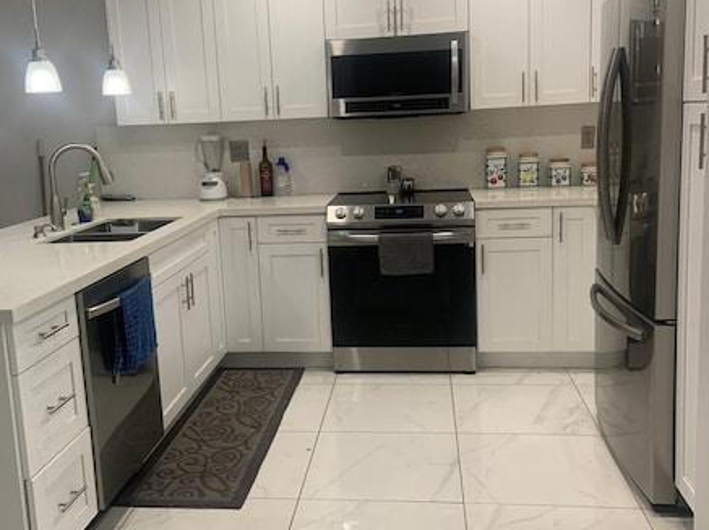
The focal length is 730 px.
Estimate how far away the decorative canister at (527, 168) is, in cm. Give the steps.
Edge pixels: (528, 152), (528, 188)
Actual size ~ 20.3 cm
Apparent size = 188 - 152 = 36 px
Depth = focal length * actual size / apparent size = 730 * 20.3 / 36 = 411.6 cm
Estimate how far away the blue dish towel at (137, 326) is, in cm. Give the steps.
Edge pixels: (135, 282), (135, 373)
Actual size ~ 33.0 cm
Apparent size = 373 - 282 = 91 px
Depth = focal length * actual size / apparent size = 730 * 33.0 / 91 = 264.7 cm
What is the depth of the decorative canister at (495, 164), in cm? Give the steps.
Edge pixels: (496, 146), (495, 188)
Actual size ~ 24.6 cm
Apparent size = sqrt((496 - 495)**2 + (188 - 146)**2) = 42 px
Depth = focal length * actual size / apparent size = 730 * 24.6 / 42 = 427.6 cm
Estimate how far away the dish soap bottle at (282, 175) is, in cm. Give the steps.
Edge pixels: (282, 155), (283, 195)
Actual size ~ 24.4 cm
Apparent size = sqrt((283 - 282)**2 + (195 - 155)**2) = 40 px
Depth = focal length * actual size / apparent size = 730 * 24.4 / 40 = 445.3 cm
